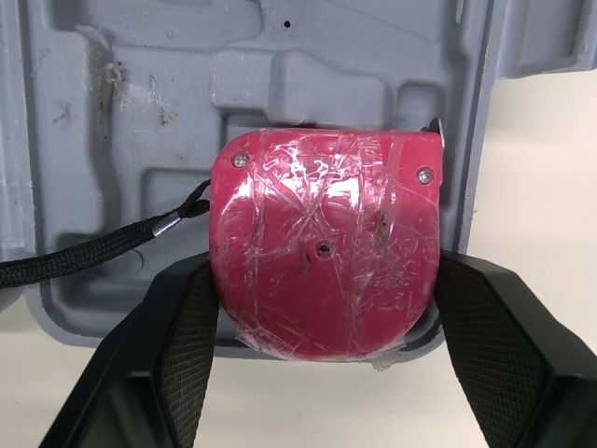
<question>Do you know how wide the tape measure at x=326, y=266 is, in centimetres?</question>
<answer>Something like 5.6cm.</answer>
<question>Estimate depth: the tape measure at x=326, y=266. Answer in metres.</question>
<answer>The camera is 0.086m from the tape measure at x=326, y=266.</answer>
